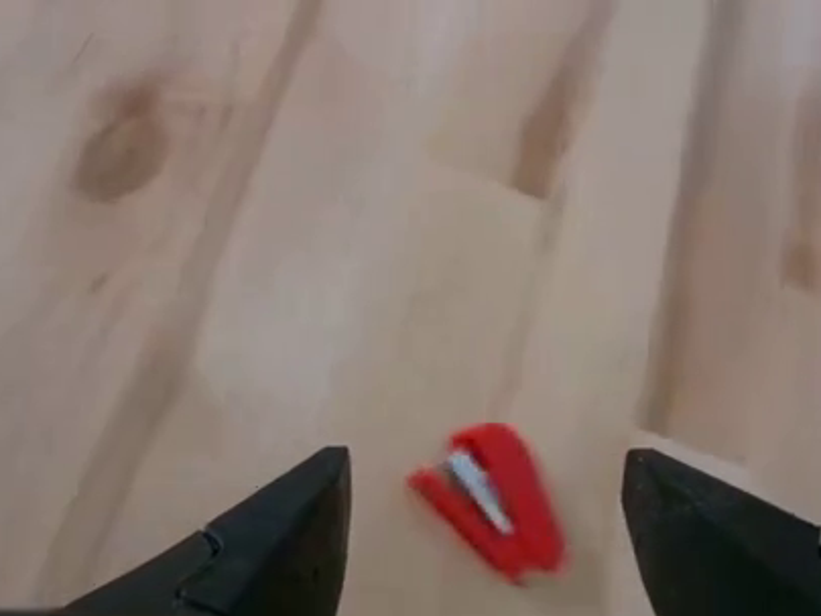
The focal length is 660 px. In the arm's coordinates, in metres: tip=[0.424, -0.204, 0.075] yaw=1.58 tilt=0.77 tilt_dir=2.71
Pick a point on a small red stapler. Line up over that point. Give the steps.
Small red stapler: at (486, 499)
Spot straight below the gripper: (374, 523)
Offset right in the picture ≈ 0.025 m
Offset up in the picture ≈ 0.006 m
Picture right, in the arm's axes = (cos(yaw), sin(yaw)) = (cos(1.58), sin(1.58)) = (-0.009, 1.000)
Picture up, in the arm's axes = (-sin(yaw), cos(yaw)) = (-1.000, -0.009)
Move = offset right * picture right + offset up * picture up = 0.025 * (-0.009, 1.000) + 0.006 * (-1.000, -0.009) = (-0.006, 0.025) m
Target = tip + move = (0.424, -0.204) + (-0.006, 0.025) = (0.418, -0.179) m
Length of the move = sqrt((-0.006)^2 + 0.025^2) = 0.026 m
Lined up to begin with (within 0.02 m)? 0.026 >= 0.02, so no
